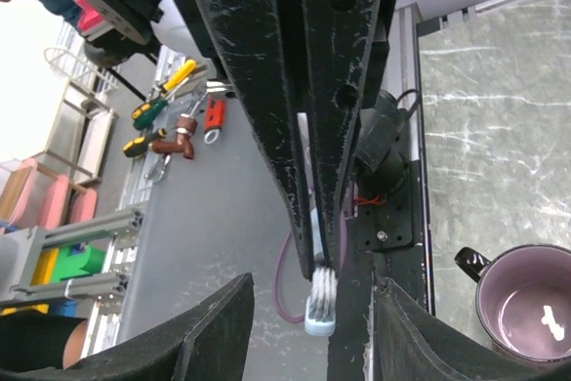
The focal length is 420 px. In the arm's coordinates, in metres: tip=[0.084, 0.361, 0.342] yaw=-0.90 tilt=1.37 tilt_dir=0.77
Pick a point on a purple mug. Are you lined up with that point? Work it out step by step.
Purple mug: pixel (544, 313)
Going straight down, the gripper lands at: (312, 285)
Offset right in the image: about 0.072 m
Offset up in the image: about 0.057 m (measured in the arm's xy plane; from this camera angle, the point appears below the landing spot)
Image right, in the arm's axes = (cos(yaw), sin(yaw)) = (cos(-0.90), sin(-0.90)) = (0.622, -0.783)
Image up, in the arm's axes = (-sin(yaw), cos(yaw)) = (0.783, 0.622)
Move = offset right * image right + offset up * image up = 0.072 * (0.622, -0.783) + 0.057 * (0.783, 0.622) = (0.089, -0.021) m
Target = tip + move = (0.084, 0.361) + (0.089, -0.021) = (0.173, 0.340) m
Length of the move = sqrt(0.089^2 + (-0.021)^2) = 0.091 m
Lined up (within 0.02 m)? 0.091 >= 0.02, so no
